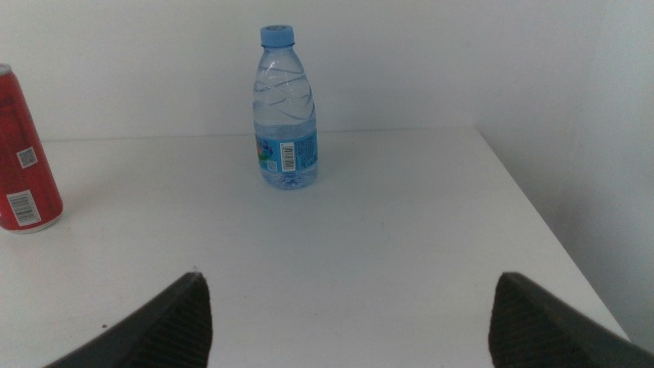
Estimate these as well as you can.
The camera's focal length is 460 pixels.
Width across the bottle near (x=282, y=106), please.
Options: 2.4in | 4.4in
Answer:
2.4in
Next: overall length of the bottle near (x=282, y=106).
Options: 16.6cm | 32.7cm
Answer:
16.6cm
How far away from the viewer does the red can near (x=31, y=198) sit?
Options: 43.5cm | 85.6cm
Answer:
43.5cm
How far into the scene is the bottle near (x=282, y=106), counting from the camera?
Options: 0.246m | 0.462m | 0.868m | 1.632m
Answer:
0.462m
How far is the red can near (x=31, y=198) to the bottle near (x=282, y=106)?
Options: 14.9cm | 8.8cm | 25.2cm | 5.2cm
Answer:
25.2cm
